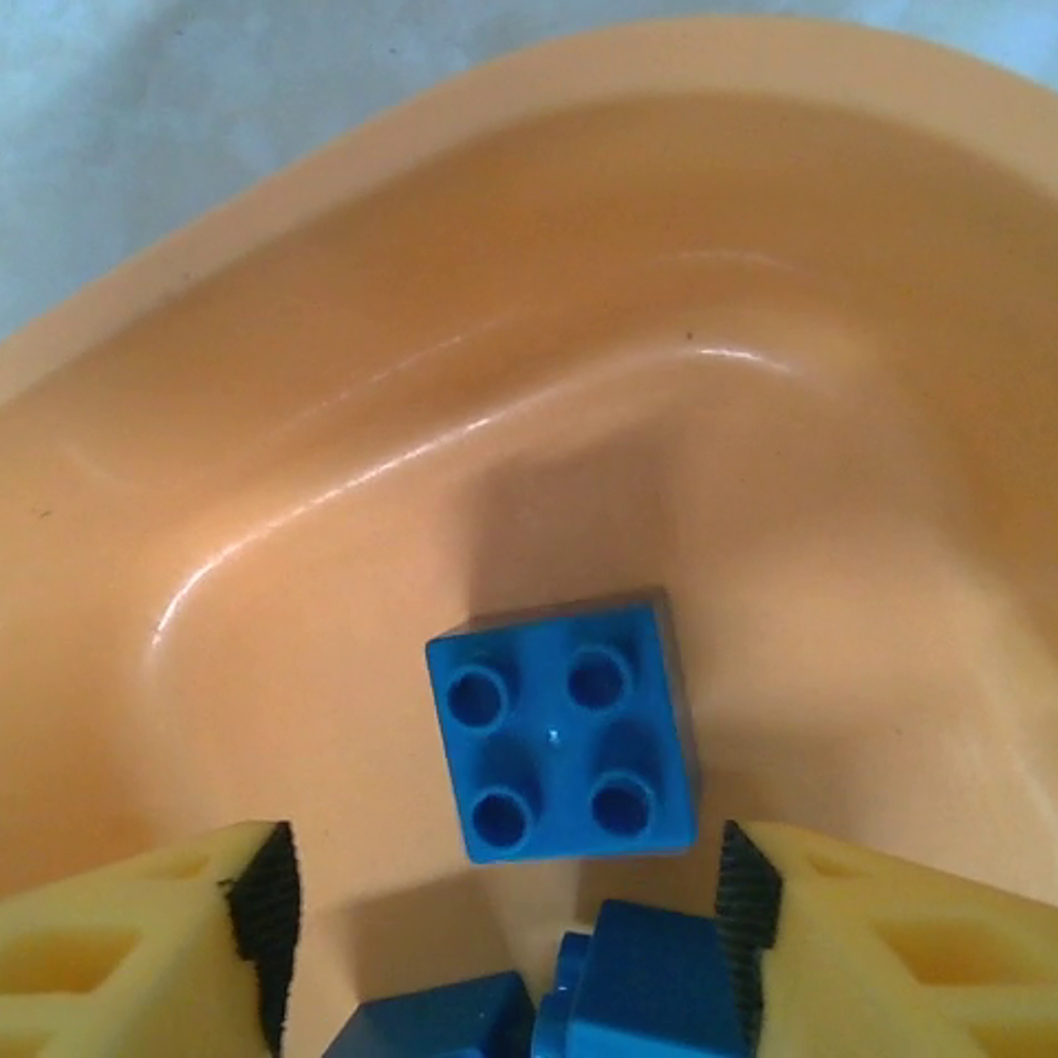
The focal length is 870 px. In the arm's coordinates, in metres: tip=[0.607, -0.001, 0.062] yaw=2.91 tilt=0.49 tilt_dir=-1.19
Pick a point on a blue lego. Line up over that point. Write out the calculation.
Blue lego: pixel (644, 990)
Going straight down, the gripper lands at: (552, 805)
Offset right in the image ≈ 0.012 m
Offset up in the image ≈ -0.024 m
Image right, in the arm's axes = (cos(yaw), sin(yaw)) = (cos(2.91), sin(2.91)) = (-0.973, 0.230)
Image up, in the arm's axes = (-sin(yaw), cos(yaw)) = (-0.230, -0.973)
Move = offset right * image right + offset up * image up = 0.012 * (-0.973, 0.230) + (-0.024) * (-0.230, -0.973) = (-0.006, 0.026) m
Goal = tip + move = (0.607, -0.001) + (-0.006, 0.026) = (0.601, 0.025) m
Length of the move = sqrt((-0.006)^2 + 0.026^2) = 0.027 m
Already lined up (within 0.02 m)? 0.027 >= 0.02, so no
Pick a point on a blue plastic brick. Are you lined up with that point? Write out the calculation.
Blue plastic brick: pixel (560, 704)
Going straight down, the gripper lands at: (552, 805)
Offset right in the image ≈ 0.001 m
Offset up in the image ≈ 0.014 m
Image right, in the arm's axes = (cos(yaw), sin(yaw)) = (cos(2.91), sin(2.91)) = (-0.973, 0.230)
Image up, in the arm's axes = (-sin(yaw), cos(yaw)) = (-0.230, -0.973)
Move = offset right * image right + offset up * image up = 0.001 * (-0.973, 0.230) + 0.014 * (-0.230, -0.973) = (-0.004, -0.013) m
Goal = tip + move = (0.607, -0.001) + (-0.004, -0.013) = (0.603, -0.014) m
Length of the move = sqrt((-0.004)^2 + (-0.013)^2) = 0.014 m
Lined up (within 0.02 m)? 0.014 < 0.02, so yes
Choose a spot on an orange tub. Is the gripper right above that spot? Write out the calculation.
Orange tub: pixel (801, 325)
Going straight down, the gripper lands at: (552, 805)
Offset right in the image ≈ 0.029 m
Offset up in the image ≈ 0.062 m
Image right, in the arm's axes = (cos(yaw), sin(yaw)) = (cos(2.91), sin(2.91)) = (-0.973, 0.230)
Image up, in the arm's axes = (-sin(yaw), cos(yaw)) = (-0.230, -0.973)
Move = offset right * image right + offset up * image up = 0.029 * (-0.973, 0.230) + 0.062 * (-0.230, -0.973) = (-0.042, -0.054) m
Goal = tip + move = (0.607, -0.001) + (-0.042, -0.054) = (0.565, -0.055) m
Length of the move = sqrt((-0.042)^2 + (-0.054)^2) = 0.068 m
Lined up (within 0.02 m)? 0.068 >= 0.02, so no
